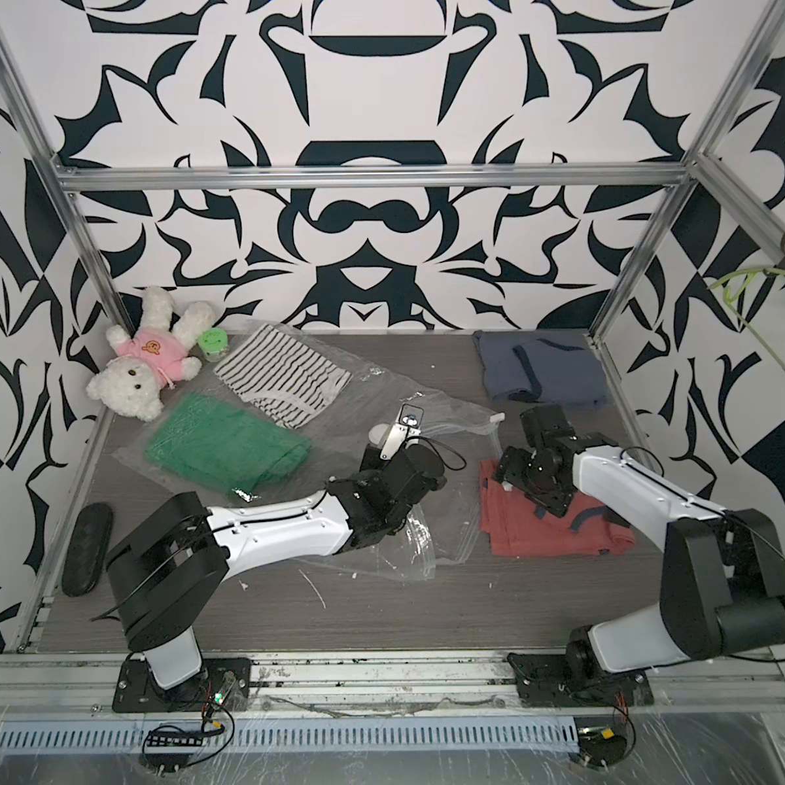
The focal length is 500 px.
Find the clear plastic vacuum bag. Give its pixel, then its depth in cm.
(285, 415), 105.2 cm
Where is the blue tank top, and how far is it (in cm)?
(525, 365), 114.7 cm
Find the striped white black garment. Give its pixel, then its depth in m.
(294, 383), 1.116 m
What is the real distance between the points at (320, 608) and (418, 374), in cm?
54.2
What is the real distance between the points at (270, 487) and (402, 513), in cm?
37.0
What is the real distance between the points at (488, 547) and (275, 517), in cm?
51.4
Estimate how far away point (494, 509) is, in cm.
91.4
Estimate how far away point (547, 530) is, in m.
0.896
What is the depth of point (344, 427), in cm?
102.3
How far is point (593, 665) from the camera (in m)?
0.661
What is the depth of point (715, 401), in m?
0.886
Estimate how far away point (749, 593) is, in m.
0.461
